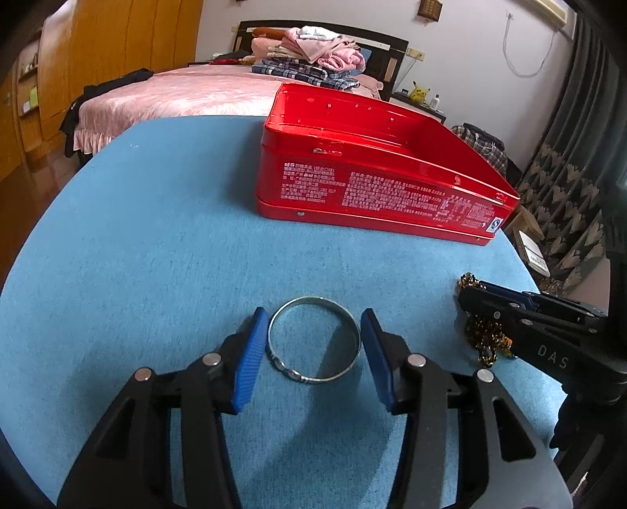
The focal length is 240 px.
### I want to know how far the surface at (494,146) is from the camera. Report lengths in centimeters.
That's 147.9 centimeters.

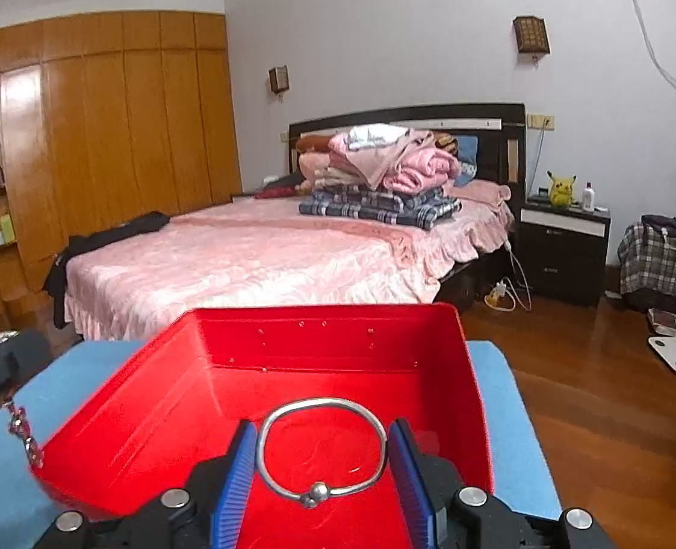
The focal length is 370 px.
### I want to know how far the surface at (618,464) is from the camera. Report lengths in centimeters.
That's 68.0 centimeters.

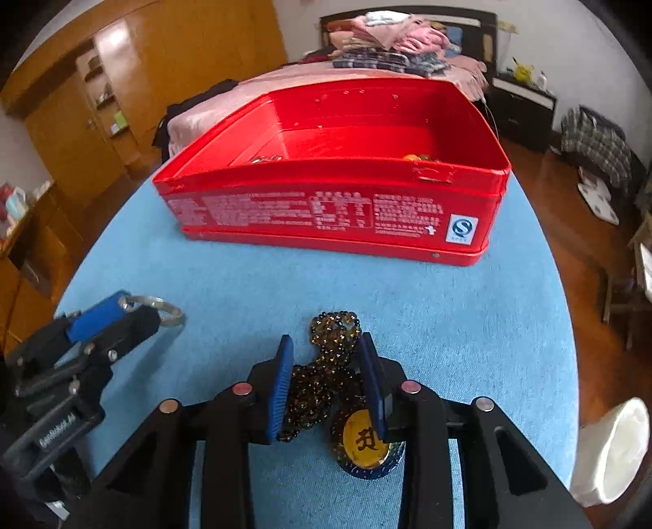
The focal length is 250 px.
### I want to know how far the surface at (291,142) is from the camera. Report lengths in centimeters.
That's 29.1 centimeters.

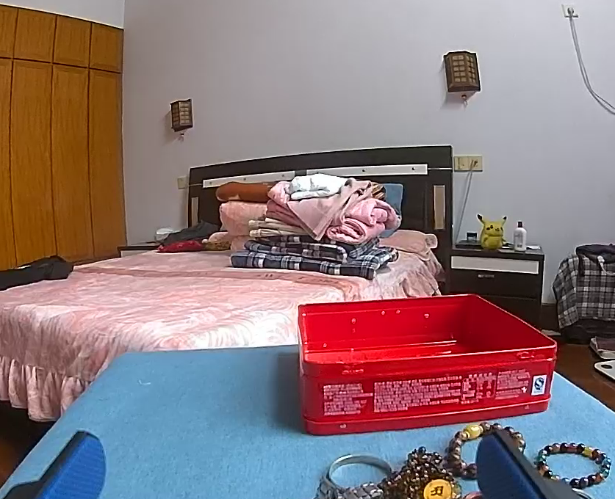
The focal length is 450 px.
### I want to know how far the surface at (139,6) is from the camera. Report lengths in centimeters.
That's 362.1 centimeters.

